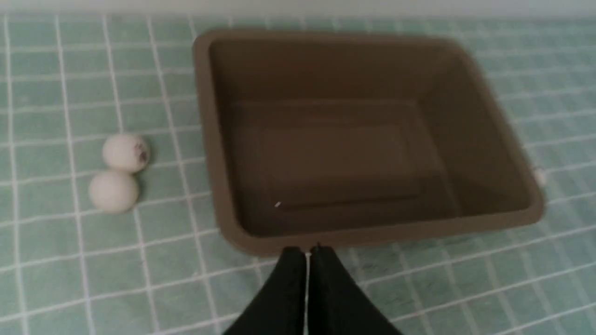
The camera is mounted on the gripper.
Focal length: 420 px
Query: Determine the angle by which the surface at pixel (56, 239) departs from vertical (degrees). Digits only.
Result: 90
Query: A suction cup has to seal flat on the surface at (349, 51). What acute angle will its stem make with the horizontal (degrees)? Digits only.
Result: 5
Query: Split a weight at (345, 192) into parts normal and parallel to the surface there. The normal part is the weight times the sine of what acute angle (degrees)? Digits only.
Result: 89
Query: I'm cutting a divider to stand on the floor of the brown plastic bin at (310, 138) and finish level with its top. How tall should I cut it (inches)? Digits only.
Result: 3.7
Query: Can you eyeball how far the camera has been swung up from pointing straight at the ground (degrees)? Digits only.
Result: 32
